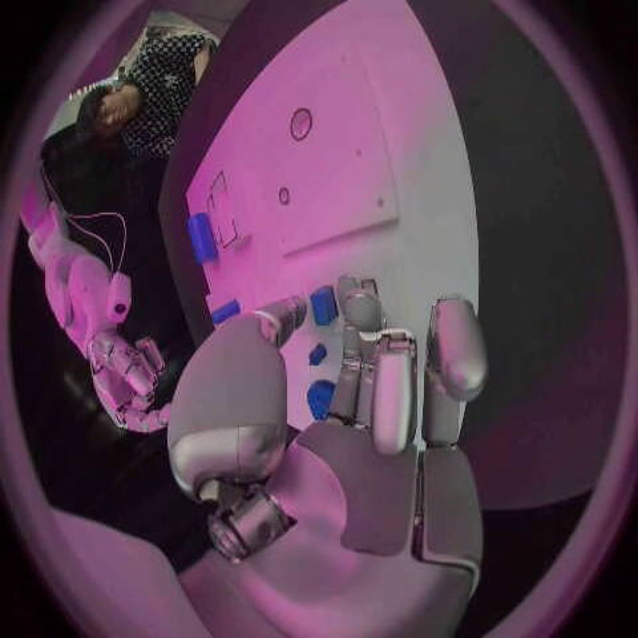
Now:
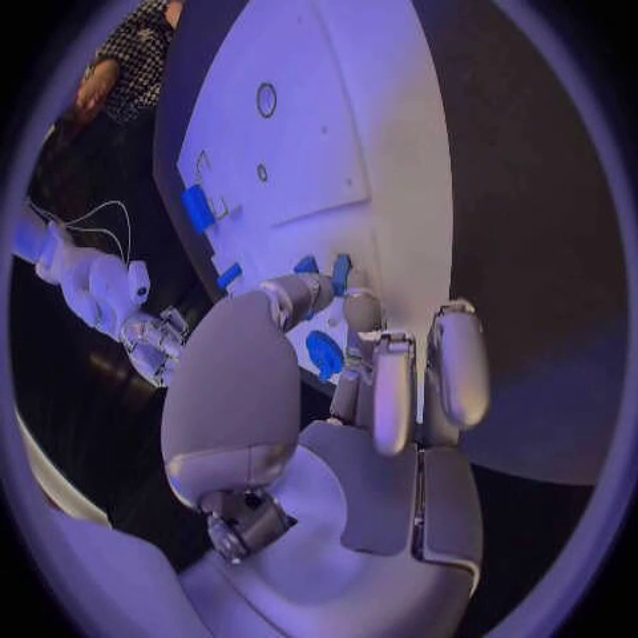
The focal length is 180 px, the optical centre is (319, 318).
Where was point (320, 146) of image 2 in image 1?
[353, 169]
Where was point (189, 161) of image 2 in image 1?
[201, 187]
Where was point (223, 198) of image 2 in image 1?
[235, 223]
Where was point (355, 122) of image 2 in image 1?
[386, 151]
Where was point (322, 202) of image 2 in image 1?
[349, 224]
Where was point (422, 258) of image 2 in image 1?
[447, 279]
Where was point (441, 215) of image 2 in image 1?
[464, 234]
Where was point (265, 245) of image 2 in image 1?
[272, 278]
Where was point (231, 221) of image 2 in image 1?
[236, 253]
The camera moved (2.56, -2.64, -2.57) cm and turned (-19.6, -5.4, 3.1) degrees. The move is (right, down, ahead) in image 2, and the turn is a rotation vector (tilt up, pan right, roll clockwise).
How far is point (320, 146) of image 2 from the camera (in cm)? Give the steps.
In image 1: (353, 169)
Lens distortion: too large to triangulate
Depth ≈ 9.7 cm
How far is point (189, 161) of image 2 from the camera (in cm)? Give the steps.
In image 1: (201, 187)
Lens distortion: too large to triangulate
Depth ≈ 19.3 cm
